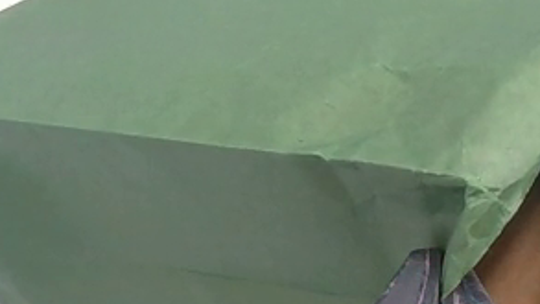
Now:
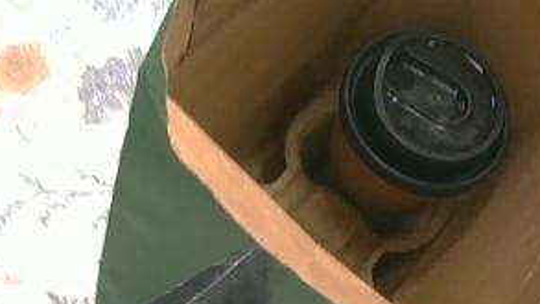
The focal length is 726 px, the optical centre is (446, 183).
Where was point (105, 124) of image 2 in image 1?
out of view
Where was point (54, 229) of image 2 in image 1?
out of view
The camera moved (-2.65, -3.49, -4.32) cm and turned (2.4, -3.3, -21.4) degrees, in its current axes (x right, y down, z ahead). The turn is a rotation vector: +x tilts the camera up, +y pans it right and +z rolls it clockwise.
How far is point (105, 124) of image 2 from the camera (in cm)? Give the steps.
In image 1: out of view, so can't triangulate
Estimated depth ≈ 40.5 cm
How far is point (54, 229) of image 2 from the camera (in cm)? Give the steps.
In image 1: out of view, so can't triangulate
Estimated depth ≈ 37.5 cm
